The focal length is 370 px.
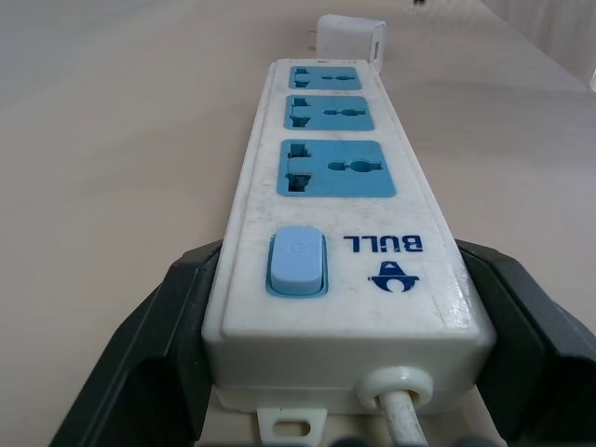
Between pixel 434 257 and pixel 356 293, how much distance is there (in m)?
0.021

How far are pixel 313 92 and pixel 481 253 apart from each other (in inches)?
4.22

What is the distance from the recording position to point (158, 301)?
6.8cm

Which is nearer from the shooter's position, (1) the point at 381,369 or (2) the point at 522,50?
(1) the point at 381,369

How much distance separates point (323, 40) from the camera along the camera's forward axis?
25.8 cm

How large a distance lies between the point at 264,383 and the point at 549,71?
1.025 ft

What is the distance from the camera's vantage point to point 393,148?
123 millimetres

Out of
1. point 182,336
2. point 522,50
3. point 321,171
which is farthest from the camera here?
point 522,50

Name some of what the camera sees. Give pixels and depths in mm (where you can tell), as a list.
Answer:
- charger (351, 38): 250 mm
- power strip (339, 213): 93 mm
- cord (402, 419)

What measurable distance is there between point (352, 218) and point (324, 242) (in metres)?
0.012

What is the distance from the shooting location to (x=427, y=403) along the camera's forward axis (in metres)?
0.081

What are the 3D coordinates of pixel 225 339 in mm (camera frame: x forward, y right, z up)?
(67, -13, -21)

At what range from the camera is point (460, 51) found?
1.026 feet

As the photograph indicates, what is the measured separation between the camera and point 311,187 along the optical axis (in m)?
0.103

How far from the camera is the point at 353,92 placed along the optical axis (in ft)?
0.528

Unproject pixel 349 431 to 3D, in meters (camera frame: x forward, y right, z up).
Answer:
(0.088, 0.012, -0.050)

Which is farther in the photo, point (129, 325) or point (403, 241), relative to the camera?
point (403, 241)

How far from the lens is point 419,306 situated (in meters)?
0.071
